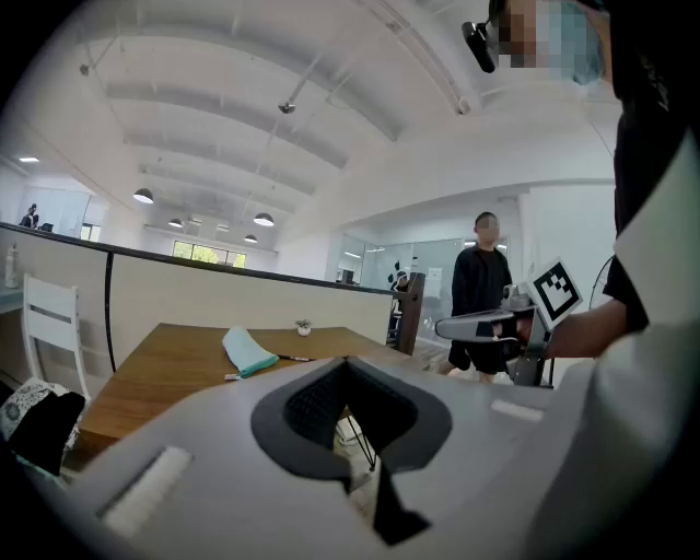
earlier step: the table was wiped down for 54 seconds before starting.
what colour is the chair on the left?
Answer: the chair on the left is white.
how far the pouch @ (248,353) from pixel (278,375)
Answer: 1.6 feet
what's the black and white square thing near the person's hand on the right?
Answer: it's a printed square marker, like the tags used for tracking.
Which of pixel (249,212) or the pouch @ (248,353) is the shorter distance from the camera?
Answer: The pouch @ (248,353)
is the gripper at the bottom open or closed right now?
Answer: it looks open, with a gap between the two black jaws.
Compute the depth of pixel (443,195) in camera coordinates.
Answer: 5.8 feet
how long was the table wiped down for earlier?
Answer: it was wiped down for 54 seconds.
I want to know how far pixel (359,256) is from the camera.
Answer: 15.6 feet
